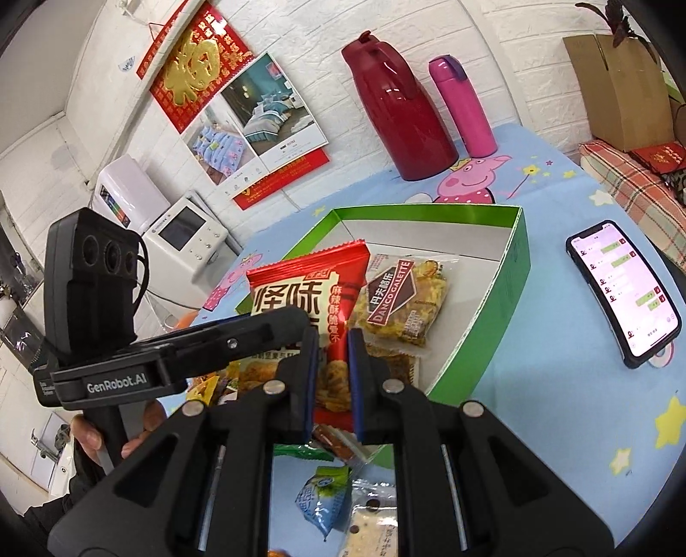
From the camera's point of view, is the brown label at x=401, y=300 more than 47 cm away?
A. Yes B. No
B.
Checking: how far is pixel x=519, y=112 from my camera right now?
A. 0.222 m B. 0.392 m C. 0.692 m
B.
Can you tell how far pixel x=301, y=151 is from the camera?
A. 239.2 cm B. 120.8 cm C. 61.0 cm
C.
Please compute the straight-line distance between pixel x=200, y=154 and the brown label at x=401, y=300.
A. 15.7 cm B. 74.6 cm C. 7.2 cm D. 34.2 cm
B.
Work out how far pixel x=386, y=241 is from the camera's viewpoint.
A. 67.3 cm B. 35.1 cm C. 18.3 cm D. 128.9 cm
B.
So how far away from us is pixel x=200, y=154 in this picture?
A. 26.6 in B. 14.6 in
A.
